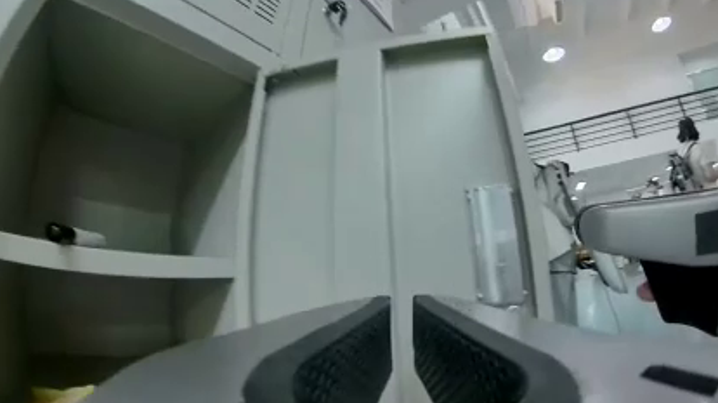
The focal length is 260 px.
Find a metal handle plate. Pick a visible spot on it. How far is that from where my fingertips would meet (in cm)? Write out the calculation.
Where the fingertips would meet: at (417, 290), depth ≈ 11.0 cm
Metal handle plate: at (495, 238), depth ≈ 17.9 cm
Ahead = object depth - fingertip depth = 17.9 - 11.0 = 6.9 cm
Right of the fingertips ≈ 6.1 cm
Down from the fingertips ≈ -0.3 cm
Distance = √(ahead² + right² + down²) = √(6.9² + 6.1² + (-0.3)²) = 9.2 cm
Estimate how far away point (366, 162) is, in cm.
21.2
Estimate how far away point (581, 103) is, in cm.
521.5
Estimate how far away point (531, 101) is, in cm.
590.3
